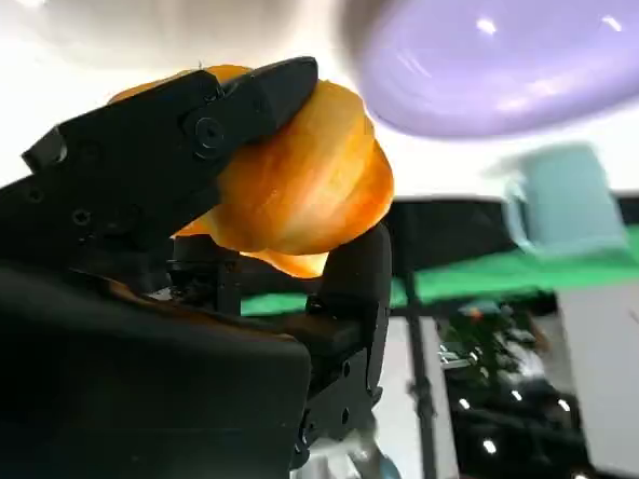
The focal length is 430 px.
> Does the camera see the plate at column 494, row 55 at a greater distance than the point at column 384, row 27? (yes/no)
yes
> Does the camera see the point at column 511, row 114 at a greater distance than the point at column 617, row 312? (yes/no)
no
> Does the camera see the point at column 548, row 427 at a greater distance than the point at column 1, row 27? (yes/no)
yes
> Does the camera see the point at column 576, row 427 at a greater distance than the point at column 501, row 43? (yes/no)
yes
